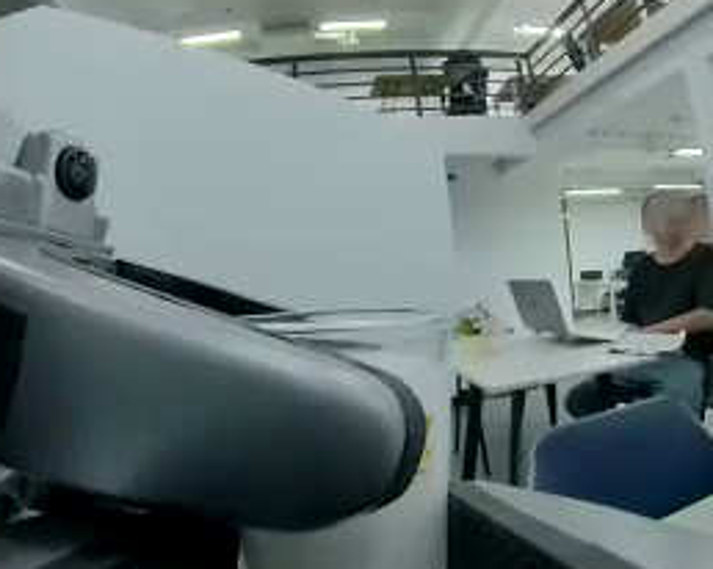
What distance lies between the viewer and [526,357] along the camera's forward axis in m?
1.33

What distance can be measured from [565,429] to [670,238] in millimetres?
1553

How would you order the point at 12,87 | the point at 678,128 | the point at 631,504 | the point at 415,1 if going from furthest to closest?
the point at 415,1
the point at 678,128
the point at 12,87
the point at 631,504

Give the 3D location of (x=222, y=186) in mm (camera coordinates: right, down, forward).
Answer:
(-924, -680, 2751)

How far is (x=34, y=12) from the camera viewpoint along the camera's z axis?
2459mm

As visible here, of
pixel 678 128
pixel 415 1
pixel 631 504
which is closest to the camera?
pixel 631 504

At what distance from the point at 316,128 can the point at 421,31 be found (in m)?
5.89

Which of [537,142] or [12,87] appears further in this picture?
[537,142]

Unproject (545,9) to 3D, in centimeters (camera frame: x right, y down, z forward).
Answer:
(320.9, -457.5, 593.1)

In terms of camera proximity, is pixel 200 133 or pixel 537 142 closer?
pixel 200 133

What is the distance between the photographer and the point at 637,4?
9.902 ft

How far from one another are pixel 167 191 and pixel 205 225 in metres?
0.36

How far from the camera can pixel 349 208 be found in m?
2.96

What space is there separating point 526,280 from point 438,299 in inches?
66.14

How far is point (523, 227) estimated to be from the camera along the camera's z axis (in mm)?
5792

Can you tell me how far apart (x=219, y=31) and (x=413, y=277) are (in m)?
6.17

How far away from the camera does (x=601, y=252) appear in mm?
6964

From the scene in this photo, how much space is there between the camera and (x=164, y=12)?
18.587ft

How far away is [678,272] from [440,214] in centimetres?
179.8

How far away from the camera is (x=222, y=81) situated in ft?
9.01

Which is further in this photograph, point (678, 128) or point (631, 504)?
point (678, 128)

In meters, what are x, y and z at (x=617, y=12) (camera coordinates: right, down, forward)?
(2.509, -2.568, 3.205)

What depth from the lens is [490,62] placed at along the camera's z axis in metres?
5.19
